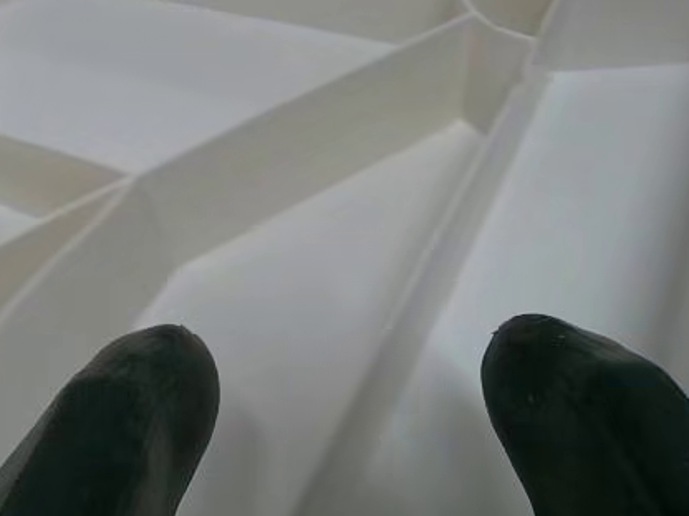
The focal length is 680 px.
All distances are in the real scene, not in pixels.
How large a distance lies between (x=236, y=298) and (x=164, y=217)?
25 mm

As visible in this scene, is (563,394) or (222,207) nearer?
(563,394)

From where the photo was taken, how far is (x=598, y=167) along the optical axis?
165mm

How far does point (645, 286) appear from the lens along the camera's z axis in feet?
0.47

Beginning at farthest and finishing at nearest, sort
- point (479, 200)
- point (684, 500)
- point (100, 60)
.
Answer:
point (100, 60)
point (479, 200)
point (684, 500)

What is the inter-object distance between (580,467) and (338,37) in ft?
0.53

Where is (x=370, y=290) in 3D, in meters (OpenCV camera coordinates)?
(0.006, 0.007, 0.152)

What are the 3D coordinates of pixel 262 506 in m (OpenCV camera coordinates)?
(-0.015, 0.044, 0.116)

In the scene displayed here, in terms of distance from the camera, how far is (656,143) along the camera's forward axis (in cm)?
16.7

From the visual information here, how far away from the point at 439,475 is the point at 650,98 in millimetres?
114

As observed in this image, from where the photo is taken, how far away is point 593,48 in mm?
184

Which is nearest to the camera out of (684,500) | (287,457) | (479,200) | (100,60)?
(684,500)

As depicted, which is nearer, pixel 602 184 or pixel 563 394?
pixel 563 394

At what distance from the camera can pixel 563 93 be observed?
181mm

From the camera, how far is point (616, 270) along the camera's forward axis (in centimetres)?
14.6

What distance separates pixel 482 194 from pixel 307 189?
4.3 cm

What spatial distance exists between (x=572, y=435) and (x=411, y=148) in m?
0.11

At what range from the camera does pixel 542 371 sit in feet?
0.27

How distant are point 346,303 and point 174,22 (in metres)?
0.13

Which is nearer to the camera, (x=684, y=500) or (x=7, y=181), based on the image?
(x=684, y=500)

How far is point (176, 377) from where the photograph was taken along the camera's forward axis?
0.08 meters

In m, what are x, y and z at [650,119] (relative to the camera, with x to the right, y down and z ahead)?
(0.074, -0.033, 0.172)

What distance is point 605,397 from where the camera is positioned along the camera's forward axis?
73mm
